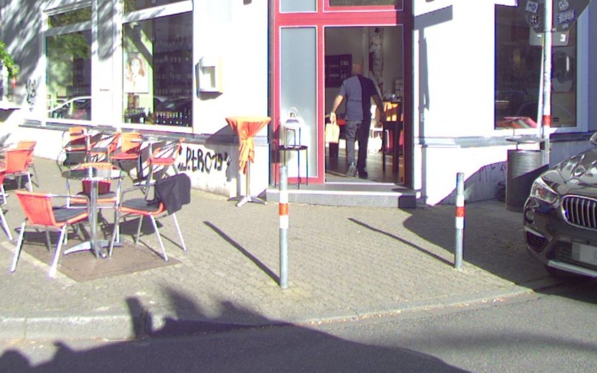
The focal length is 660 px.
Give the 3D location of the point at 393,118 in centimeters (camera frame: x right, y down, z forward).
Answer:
(156, -108, 1087)

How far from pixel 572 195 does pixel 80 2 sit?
1014cm

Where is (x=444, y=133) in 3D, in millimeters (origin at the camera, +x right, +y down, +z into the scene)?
(1917, -684, 8851)

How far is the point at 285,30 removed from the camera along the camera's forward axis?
9.12 meters

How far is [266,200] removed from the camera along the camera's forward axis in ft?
28.4

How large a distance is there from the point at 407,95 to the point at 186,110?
3.35m

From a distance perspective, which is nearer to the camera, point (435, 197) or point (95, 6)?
point (435, 197)

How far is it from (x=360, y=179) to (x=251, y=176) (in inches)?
63.9

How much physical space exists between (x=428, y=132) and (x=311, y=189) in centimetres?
171

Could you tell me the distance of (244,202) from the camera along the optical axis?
8.55m

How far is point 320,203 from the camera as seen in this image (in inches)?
341

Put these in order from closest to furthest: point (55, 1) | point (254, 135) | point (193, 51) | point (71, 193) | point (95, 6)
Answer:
1. point (71, 193)
2. point (254, 135)
3. point (193, 51)
4. point (95, 6)
5. point (55, 1)

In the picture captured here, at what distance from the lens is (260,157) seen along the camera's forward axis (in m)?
9.51

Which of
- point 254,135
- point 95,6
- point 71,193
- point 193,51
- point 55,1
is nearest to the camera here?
point 71,193

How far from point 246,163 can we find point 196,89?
1617mm

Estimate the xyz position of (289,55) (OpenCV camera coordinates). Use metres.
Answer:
(-0.14, -1.77, 9.20)

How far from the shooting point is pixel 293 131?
9208 mm

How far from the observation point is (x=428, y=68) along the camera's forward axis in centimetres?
875

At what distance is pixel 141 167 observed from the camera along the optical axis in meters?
10.9

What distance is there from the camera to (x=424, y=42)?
28.6ft

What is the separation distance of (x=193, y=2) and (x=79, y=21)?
4.01 metres

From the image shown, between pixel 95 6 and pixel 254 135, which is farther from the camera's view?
pixel 95 6

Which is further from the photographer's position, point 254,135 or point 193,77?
point 193,77
